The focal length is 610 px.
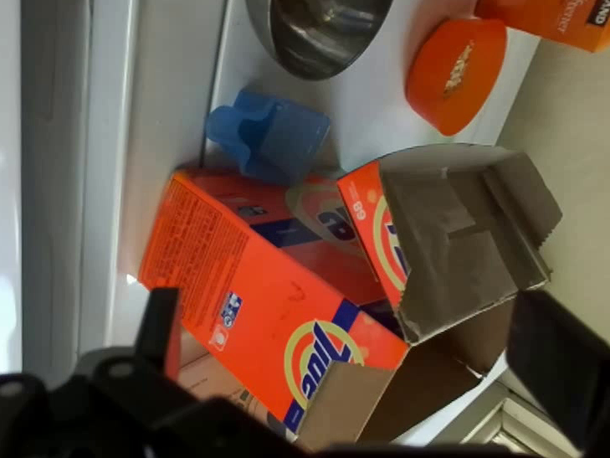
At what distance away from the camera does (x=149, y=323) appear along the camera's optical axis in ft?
0.43

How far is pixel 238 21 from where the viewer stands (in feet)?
1.42

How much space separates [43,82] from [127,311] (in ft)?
0.63

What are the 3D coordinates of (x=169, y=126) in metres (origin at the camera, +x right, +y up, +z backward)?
(-0.096, 0.073, -0.428)

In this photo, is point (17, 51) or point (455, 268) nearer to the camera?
point (17, 51)

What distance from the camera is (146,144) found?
16.51 inches

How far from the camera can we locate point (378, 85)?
604mm

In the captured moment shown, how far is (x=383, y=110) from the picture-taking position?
63.6 cm

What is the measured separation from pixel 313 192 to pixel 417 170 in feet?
0.41

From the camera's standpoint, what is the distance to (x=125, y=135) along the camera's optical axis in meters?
0.40

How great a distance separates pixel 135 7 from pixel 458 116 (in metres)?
0.40

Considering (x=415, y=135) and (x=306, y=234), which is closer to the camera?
(x=306, y=234)

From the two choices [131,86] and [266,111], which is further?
[266,111]

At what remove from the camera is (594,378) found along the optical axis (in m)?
0.13

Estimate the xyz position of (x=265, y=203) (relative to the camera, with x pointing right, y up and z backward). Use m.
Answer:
(-0.029, 0.018, -0.447)

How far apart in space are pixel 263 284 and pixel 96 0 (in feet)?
0.66

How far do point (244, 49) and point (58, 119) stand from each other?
0.472 feet

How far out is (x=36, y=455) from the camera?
10.0 cm

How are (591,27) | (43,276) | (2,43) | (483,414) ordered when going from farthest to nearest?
(483,414) > (591,27) > (43,276) > (2,43)

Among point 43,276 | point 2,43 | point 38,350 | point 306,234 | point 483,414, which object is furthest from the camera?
point 483,414

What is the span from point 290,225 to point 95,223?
14.1 cm

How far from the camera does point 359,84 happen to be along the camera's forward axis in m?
0.58

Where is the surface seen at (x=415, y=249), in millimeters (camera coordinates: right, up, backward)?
(59, -11, -347)
